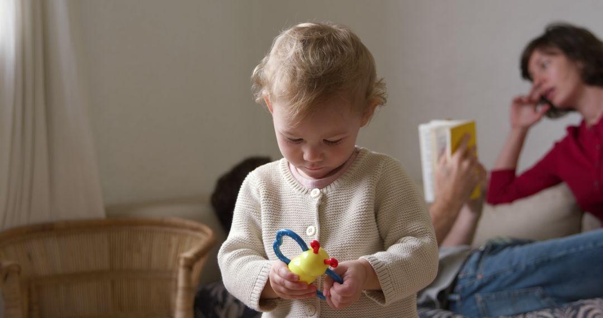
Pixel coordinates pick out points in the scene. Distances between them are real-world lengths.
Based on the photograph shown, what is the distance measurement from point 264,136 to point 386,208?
1.88 meters

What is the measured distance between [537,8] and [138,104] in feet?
5.00

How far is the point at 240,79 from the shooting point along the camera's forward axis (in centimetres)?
264

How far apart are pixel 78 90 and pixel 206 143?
754 millimetres

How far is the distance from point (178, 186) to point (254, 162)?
1.67ft

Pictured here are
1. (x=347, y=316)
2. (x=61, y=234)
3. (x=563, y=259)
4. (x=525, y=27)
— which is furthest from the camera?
(x=525, y=27)

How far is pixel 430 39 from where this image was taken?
7.80 feet

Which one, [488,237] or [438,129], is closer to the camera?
[438,129]

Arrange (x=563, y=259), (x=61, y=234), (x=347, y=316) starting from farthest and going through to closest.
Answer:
(x=61, y=234)
(x=563, y=259)
(x=347, y=316)

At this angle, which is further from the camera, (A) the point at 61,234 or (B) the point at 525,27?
(B) the point at 525,27

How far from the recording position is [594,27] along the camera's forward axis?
2.05m

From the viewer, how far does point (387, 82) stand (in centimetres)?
251

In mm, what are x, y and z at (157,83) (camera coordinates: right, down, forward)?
(-561, -294, 2279)

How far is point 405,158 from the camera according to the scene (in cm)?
251

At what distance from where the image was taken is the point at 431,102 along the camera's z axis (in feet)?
7.91

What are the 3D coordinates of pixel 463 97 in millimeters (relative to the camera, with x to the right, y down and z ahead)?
(645, -244, 2340)

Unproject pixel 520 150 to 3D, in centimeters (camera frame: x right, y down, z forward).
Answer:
(79, -3, 212)

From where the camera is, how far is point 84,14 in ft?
6.68

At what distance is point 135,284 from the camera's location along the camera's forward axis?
6.08 feet

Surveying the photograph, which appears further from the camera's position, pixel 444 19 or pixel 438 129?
pixel 444 19

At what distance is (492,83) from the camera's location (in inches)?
89.7

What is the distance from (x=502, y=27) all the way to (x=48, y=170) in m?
1.68

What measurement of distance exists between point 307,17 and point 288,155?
6.02 ft
